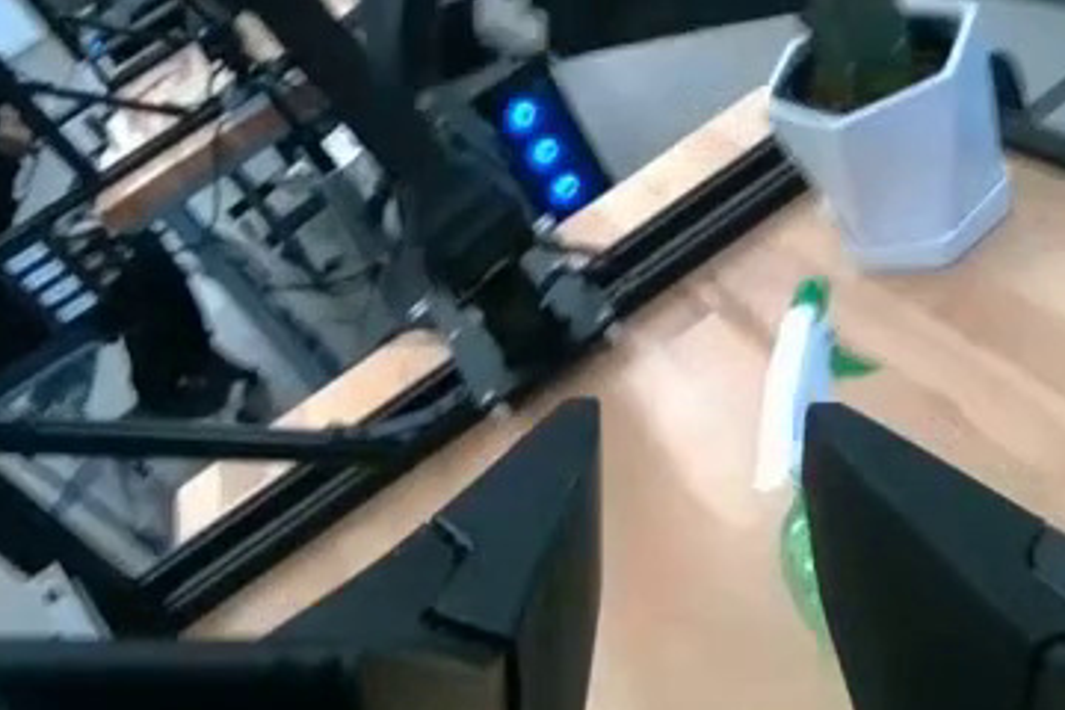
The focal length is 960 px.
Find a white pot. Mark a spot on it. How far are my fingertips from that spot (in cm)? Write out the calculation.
Where the fingertips would meet: at (716, 444), depth ≈ 10.9 cm
White pot: at (900, 158), depth ≈ 58.6 cm
Forward = object depth − fingertip depth = 58.6 − 10.9 = 47.7 cm
Right of the fingertips ≈ 15.9 cm
Down from the fingertips ≈ -9.4 cm
Straight-line distance = √(forward² + right² + down²) = √(47.7² + 15.9² + (-9.4)²) = 51.2 cm
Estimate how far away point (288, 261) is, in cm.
304.7
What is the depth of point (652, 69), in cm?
331.1
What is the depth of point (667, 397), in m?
0.669
